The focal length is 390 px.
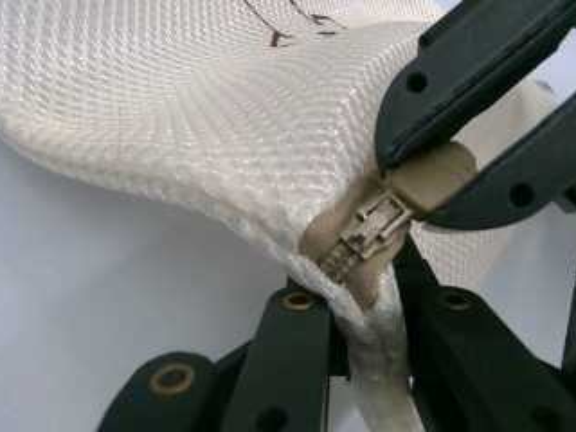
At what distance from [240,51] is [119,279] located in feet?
0.352

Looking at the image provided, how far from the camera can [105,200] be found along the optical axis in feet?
0.395

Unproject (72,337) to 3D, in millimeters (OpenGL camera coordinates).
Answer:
(-53, -30, -99)

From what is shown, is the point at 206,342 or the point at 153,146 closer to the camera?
the point at 153,146

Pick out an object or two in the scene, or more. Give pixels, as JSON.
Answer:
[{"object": "tan zipper slider", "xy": [373, 224]}]

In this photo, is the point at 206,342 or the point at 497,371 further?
the point at 206,342

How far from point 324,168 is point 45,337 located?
79 mm

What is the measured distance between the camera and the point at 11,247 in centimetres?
10.5

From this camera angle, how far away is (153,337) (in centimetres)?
10.6

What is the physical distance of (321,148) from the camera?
76 mm

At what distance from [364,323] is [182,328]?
5.9cm

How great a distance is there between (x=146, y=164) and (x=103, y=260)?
0.042 metres

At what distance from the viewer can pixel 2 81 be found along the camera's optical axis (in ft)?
0.329

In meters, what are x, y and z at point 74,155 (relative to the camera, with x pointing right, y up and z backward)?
(-0.049, 0.014, -0.093)

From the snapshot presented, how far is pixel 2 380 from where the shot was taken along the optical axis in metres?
0.090

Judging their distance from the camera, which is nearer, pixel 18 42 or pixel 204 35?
pixel 18 42

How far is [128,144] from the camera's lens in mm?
88

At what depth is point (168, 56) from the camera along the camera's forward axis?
5.72 inches
